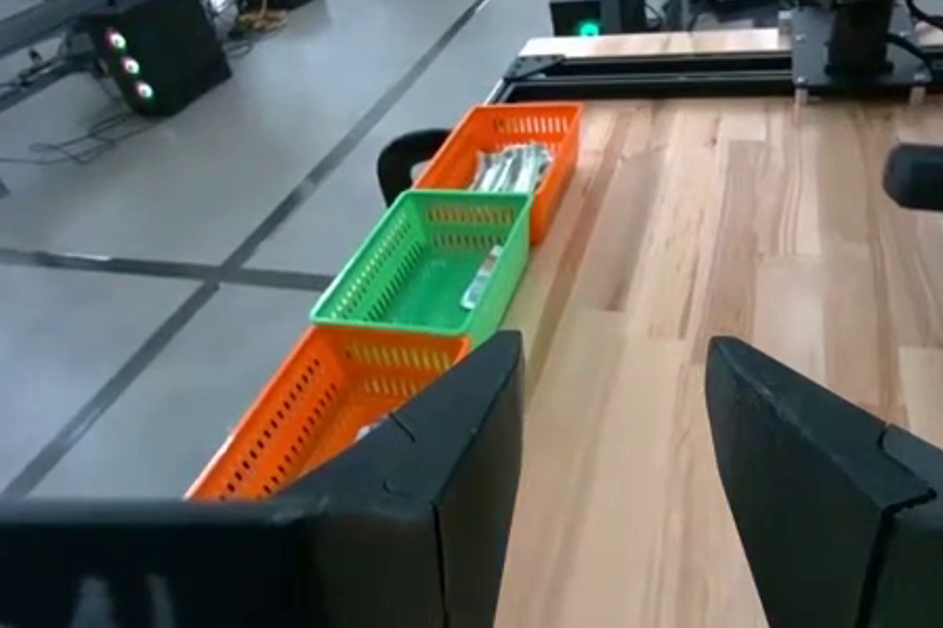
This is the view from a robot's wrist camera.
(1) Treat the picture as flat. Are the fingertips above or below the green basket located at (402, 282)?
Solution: In the picture, the fingertips are below the green basket located at (402, 282).
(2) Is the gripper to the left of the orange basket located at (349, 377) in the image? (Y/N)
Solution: N
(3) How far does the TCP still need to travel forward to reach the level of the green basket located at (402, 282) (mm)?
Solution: It's 393 mm.
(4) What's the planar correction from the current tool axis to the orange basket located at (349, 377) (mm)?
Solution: Shift 155 mm to the left and 173 mm down.
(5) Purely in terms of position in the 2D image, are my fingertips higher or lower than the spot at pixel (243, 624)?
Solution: In the 2D image, the fingertips appear higher than the spot at pixel (243, 624).
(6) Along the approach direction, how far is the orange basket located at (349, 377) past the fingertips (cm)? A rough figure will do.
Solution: Roughly 30 cm ahead of the tips.
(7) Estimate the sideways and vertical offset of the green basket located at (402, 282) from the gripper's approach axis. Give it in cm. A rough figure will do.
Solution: The in-plane displacement from the gripper axis to the green basket located at (402, 282) amounts to 14 cm to the left and 14 cm down.
